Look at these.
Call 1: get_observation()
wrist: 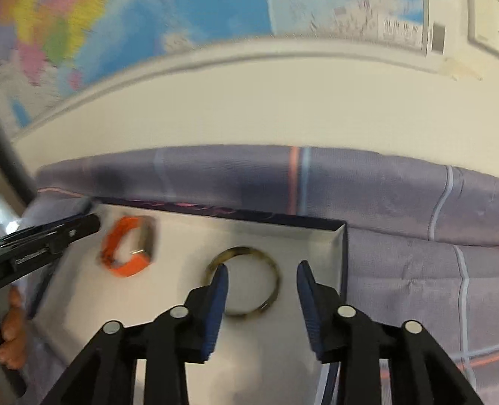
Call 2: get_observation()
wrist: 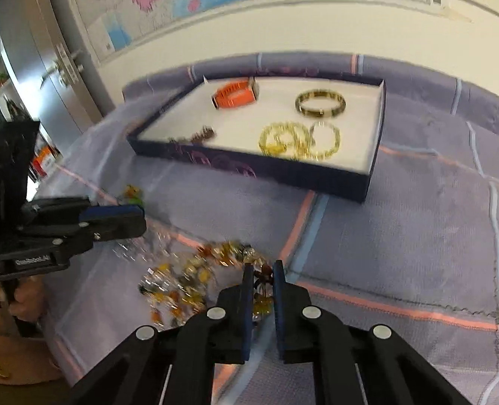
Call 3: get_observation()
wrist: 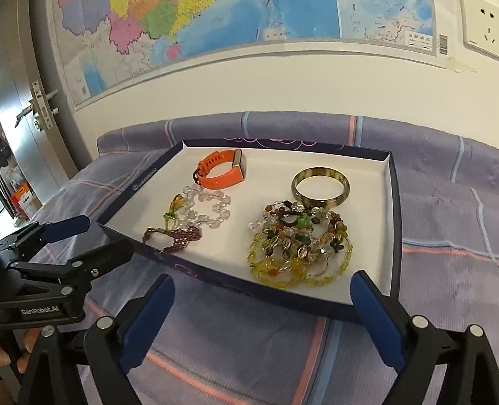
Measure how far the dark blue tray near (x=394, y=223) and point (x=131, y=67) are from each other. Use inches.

20.8 inches

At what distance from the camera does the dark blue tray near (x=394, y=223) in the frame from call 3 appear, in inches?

6.3 inches

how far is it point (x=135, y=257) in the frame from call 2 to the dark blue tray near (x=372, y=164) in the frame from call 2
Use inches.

7.9 inches

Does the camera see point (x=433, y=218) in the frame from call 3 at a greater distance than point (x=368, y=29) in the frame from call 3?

No

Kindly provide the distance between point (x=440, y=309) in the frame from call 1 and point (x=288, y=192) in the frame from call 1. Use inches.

7.4 inches

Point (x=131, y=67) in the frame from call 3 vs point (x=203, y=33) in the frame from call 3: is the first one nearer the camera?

No

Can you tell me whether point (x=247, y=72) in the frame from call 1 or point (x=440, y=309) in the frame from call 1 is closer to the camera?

Point (x=440, y=309) in the frame from call 1

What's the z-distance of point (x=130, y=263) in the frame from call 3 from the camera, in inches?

8.2 inches

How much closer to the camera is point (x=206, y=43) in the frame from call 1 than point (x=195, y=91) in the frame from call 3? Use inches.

7.8 inches

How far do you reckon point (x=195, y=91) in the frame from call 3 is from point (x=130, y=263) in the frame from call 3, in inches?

12.0 inches

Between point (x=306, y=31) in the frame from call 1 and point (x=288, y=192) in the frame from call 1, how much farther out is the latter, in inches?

3.7 inches

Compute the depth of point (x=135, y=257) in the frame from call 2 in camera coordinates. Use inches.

7.0 inches

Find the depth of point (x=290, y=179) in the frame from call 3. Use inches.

10.1 inches

